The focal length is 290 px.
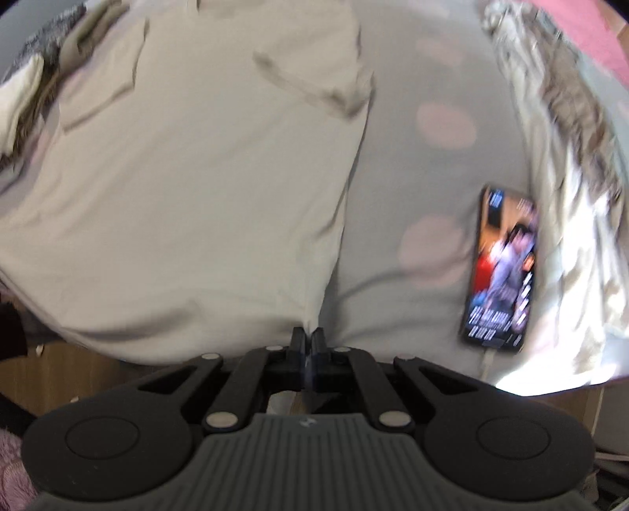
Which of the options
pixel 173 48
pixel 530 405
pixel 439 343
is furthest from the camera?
pixel 173 48

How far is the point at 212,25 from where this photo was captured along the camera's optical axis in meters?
0.32

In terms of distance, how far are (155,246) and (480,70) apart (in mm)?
446

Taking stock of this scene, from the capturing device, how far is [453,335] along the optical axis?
22.7 cm

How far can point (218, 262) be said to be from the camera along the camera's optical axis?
9.78 inches

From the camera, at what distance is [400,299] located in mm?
234

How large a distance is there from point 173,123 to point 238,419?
0.33 metres

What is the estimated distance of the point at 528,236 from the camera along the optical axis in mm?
226

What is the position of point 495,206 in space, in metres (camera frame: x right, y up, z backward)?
(0.176, 0.060, -0.235)

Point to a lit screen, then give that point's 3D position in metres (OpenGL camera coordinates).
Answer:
[501,267], at (0.172, 0.002, -0.224)

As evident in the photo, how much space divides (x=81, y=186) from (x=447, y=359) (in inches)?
17.23

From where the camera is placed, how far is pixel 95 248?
0.26 m

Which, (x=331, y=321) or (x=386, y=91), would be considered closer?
(x=331, y=321)

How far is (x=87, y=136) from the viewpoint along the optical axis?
0.29 m

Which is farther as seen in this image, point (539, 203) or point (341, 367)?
point (539, 203)

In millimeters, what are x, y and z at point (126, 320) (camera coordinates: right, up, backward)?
(-146, -41, -206)

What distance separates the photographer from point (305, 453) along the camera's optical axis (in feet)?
0.16

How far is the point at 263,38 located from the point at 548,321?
46.9 centimetres
